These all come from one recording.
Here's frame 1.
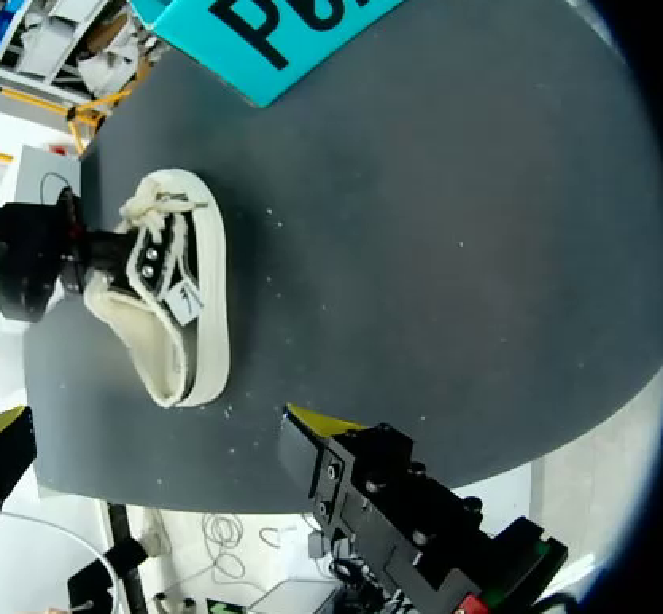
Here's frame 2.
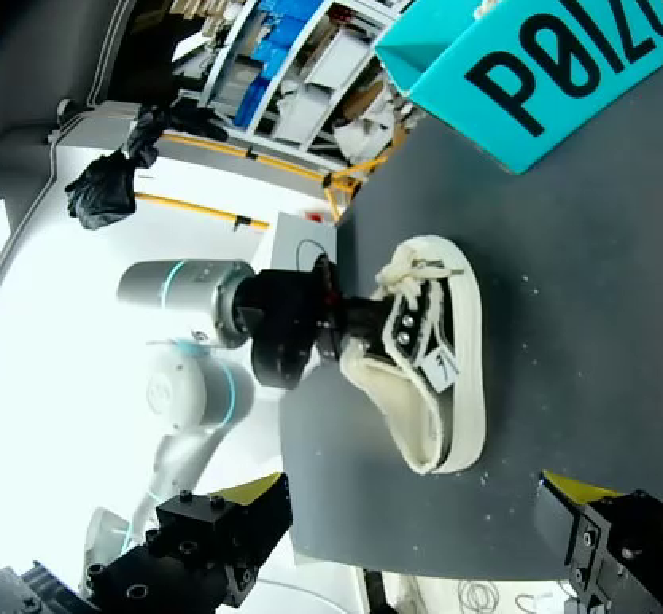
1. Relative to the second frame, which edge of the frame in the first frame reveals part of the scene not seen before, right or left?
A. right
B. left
A
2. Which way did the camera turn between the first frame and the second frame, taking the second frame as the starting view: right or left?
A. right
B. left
A
